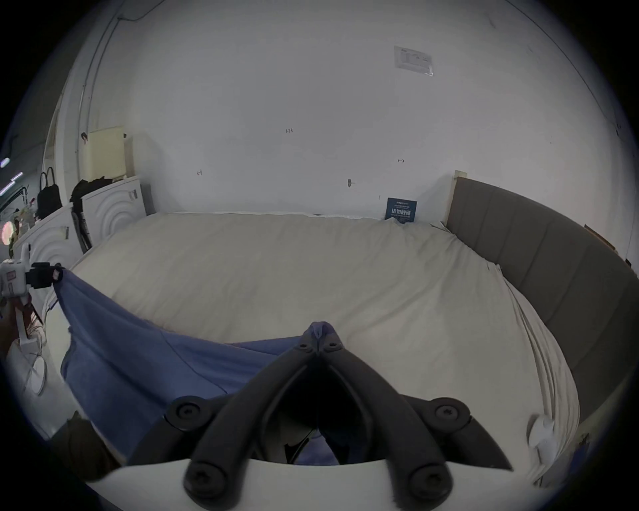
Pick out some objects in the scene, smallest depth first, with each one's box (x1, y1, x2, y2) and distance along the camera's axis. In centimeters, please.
- beige bed sheet: [74, 213, 579, 480], 35.5 cm
- dark blue sign: [385, 198, 417, 223], 101.1 cm

